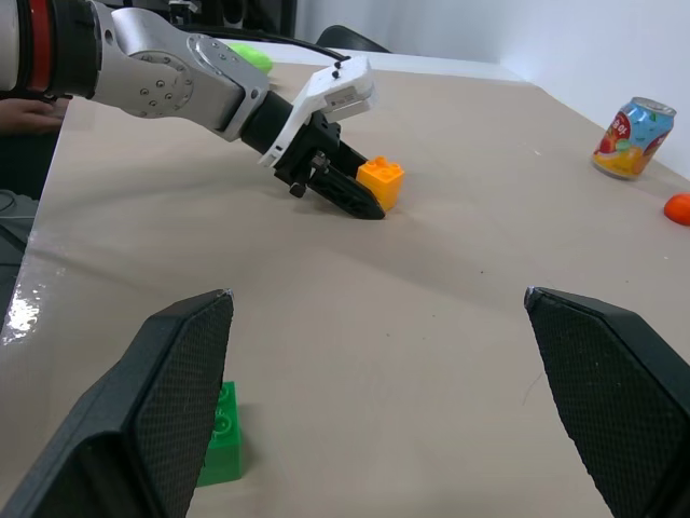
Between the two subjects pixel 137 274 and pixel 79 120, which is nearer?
pixel 137 274

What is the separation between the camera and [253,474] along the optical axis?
197mm

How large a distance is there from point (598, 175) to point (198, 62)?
1.609 feet

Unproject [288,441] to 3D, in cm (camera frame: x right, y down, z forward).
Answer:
(-2.6, 9.2, 21.1)

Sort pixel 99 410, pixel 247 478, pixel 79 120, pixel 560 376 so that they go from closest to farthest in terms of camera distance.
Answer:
pixel 99 410 → pixel 560 376 → pixel 247 478 → pixel 79 120

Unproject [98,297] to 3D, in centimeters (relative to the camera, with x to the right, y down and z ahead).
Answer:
(-15.1, 2.4, 26.1)

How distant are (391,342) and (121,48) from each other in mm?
247

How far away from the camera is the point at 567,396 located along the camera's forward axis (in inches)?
3.34

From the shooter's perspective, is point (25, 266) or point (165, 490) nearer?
point (165, 490)

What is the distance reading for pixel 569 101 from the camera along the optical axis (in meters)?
0.706

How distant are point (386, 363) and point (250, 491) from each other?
10.5cm

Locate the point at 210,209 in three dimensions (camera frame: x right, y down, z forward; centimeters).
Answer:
(-10.5, -4.0, 34.3)

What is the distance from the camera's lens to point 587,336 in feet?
0.257

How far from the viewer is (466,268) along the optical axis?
1.119 feet

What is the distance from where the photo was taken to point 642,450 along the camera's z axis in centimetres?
6.5

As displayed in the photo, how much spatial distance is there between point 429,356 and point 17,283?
261 millimetres

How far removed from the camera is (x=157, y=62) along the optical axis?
0.265 metres

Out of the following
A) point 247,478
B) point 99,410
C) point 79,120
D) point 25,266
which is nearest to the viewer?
point 99,410

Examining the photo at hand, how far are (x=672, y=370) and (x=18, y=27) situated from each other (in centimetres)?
31.0

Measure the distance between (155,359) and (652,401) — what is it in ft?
0.249

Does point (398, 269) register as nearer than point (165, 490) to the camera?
No

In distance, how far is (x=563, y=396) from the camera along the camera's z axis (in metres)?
0.086

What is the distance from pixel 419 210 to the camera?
1.292 ft
